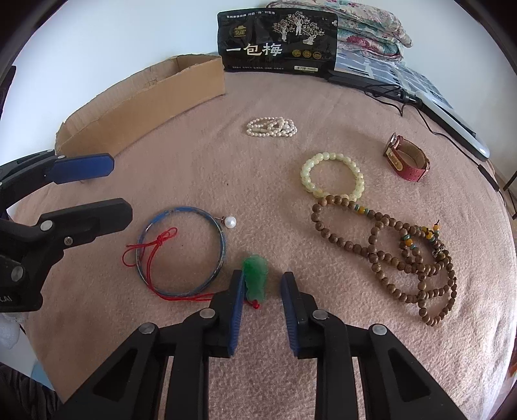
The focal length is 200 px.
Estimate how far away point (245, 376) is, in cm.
9.1
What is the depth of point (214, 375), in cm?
9.1
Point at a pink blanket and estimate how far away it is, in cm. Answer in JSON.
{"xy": [226, 168], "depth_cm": 16.7}
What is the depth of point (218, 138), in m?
0.192
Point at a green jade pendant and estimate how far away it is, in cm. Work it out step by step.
Position in the image: (255, 278)
Endpoints: (251, 305), (256, 254)
Size in the image = sqrt((256 - 251)^2 + (305 - 254)^2) = 51 px
Real size: about 3.2 cm
Distance = focal length * real size / size in the image = 200 * 3.2 / 51 = 12.5 cm
